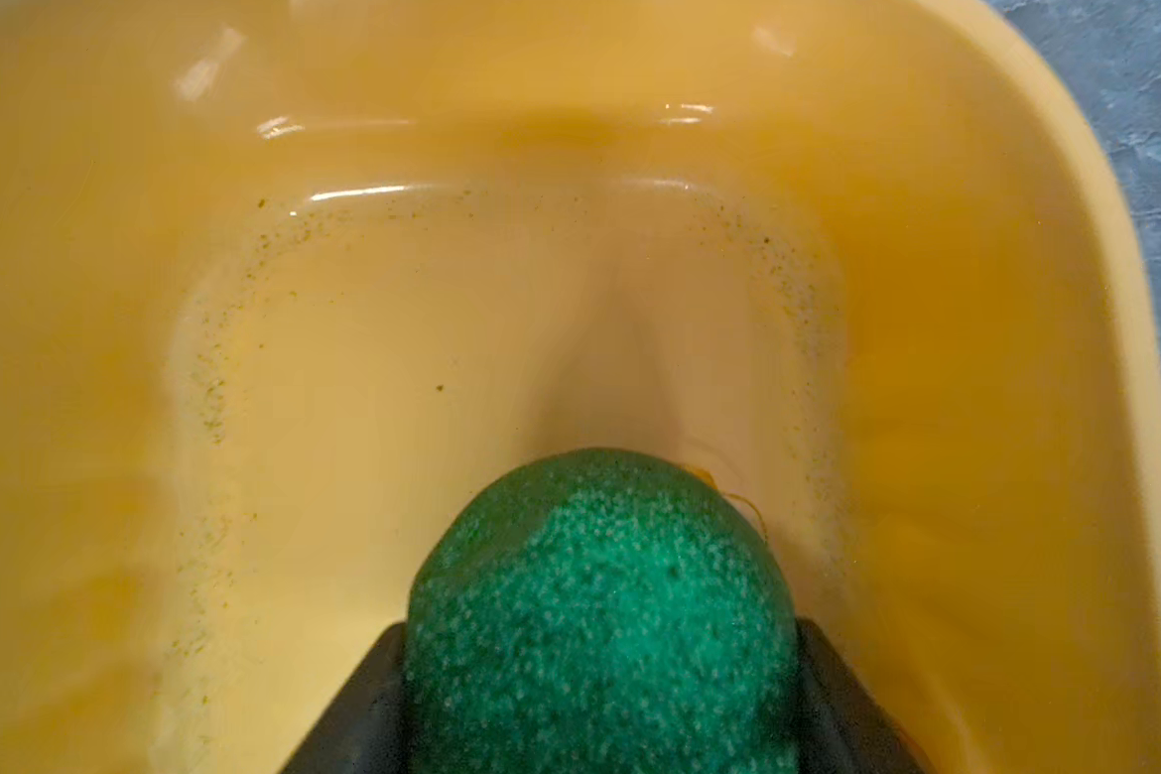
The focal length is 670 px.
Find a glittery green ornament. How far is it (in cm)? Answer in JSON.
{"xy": [598, 647], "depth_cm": 7.6}
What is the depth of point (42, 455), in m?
0.104
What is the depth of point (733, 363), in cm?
14.1
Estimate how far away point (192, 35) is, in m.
0.093
